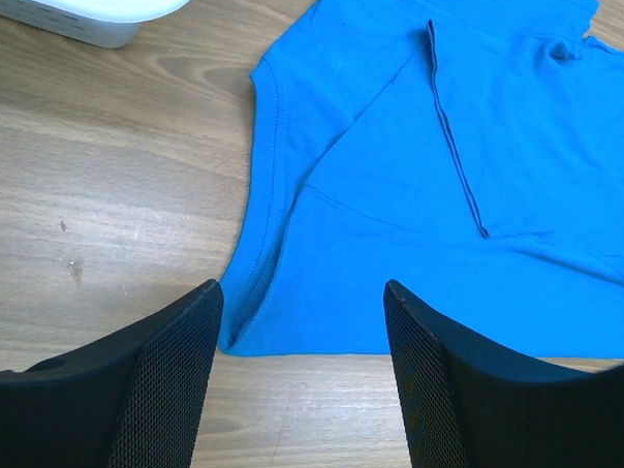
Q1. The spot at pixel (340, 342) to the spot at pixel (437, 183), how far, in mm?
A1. 139 millimeters

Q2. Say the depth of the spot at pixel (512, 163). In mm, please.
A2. 333 millimeters

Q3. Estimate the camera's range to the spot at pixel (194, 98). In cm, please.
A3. 25.0 centimeters

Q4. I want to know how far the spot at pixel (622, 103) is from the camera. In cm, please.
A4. 38.9 centimeters

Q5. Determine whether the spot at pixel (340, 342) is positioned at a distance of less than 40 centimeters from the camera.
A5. Yes

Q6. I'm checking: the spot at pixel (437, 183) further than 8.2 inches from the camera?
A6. Yes

